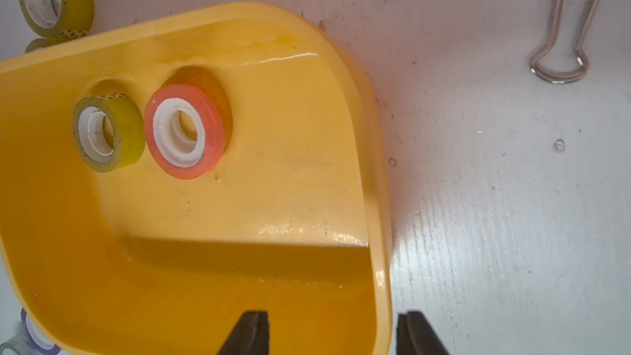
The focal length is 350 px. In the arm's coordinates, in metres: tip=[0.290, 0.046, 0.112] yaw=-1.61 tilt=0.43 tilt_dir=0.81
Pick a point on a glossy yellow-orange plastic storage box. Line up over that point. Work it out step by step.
Glossy yellow-orange plastic storage box: pixel (142, 256)
Going straight down, the gripper lands at: (378, 259)
Error right in the image: about -0.197 m
Error up in the image: about -0.070 m
Image right, in the arm's axes = (cos(yaw), sin(yaw)) = (cos(-1.61), sin(-1.61)) = (-0.039, -0.999)
Image up, in the arm's axes = (-sin(yaw), cos(yaw)) = (0.999, -0.039)
Move = error right * image right + error up * image up = -0.197 * (-0.039, -0.999) + (-0.070) * (0.999, -0.039) = (-0.062, 0.200) m
Target = tip + move = (0.290, 0.046) + (-0.062, 0.200) = (0.228, 0.246) m
Length of the move = sqrt((-0.062)^2 + 0.200^2) = 0.209 m
Already lined up (within 0.02 m)? 0.209 >= 0.02, so no
